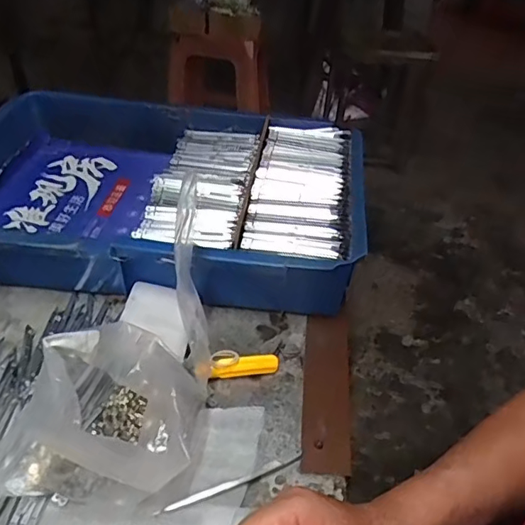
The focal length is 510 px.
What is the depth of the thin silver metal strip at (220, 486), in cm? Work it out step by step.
Endpoints: (155, 515), (301, 455)
Physical size ~ 11.1 cm
Size in pixels = sqrt((301 - 155)**2 + (515 - 455)**2) = 158 px
Distance from the camera = focal length * physical size / size in pixels = 510 * 11.1 / 158 = 35.8 cm
